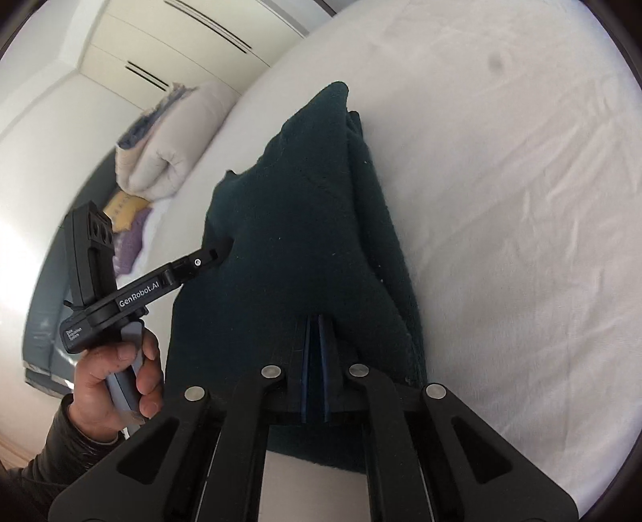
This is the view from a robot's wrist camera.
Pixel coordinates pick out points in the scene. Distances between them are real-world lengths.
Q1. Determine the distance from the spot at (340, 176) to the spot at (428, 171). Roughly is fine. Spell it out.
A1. six centimetres

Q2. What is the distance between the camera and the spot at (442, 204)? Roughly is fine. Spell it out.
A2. thirteen centimetres

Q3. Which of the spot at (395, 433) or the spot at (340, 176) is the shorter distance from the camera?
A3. the spot at (395, 433)

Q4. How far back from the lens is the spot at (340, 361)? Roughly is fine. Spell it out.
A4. nine centimetres

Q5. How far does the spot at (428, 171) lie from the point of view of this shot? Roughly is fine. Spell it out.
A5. fifteen centimetres

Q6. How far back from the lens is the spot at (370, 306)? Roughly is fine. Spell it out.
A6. eleven centimetres

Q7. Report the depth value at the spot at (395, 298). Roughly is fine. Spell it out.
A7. twelve centimetres

